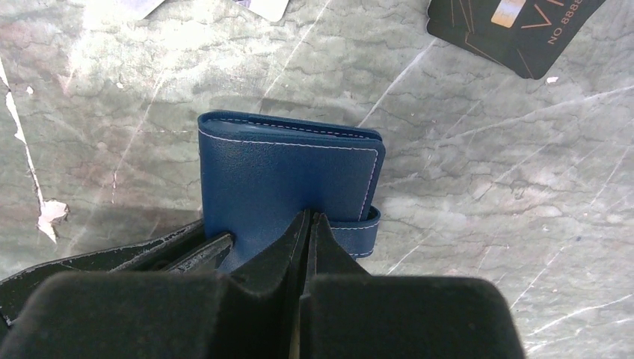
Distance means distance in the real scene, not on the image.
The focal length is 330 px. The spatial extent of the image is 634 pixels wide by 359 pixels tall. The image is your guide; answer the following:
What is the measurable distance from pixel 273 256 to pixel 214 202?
0.068m

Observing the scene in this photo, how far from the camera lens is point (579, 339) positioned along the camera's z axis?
248mm

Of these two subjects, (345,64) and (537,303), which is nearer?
(345,64)

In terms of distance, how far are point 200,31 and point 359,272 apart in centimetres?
10.1

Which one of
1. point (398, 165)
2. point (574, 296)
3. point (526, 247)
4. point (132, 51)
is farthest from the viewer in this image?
point (574, 296)

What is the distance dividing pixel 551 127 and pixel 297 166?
0.373 ft

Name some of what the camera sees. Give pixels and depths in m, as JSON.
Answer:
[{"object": "black card", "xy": [516, 30], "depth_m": 0.118}]

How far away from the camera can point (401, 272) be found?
0.198 m

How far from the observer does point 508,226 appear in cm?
17.7

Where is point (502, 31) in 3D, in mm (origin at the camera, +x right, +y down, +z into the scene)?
(66, -54, 118)

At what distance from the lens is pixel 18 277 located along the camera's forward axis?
11.9cm

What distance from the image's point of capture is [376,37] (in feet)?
0.394

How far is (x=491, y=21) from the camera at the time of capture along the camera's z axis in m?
0.116

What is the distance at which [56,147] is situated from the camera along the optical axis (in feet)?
0.473

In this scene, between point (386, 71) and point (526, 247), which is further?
point (526, 247)

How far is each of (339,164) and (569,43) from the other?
10.0cm

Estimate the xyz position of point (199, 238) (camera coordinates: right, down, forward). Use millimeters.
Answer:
(-60, 29, 158)

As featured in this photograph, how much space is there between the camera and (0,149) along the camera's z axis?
14.4 cm
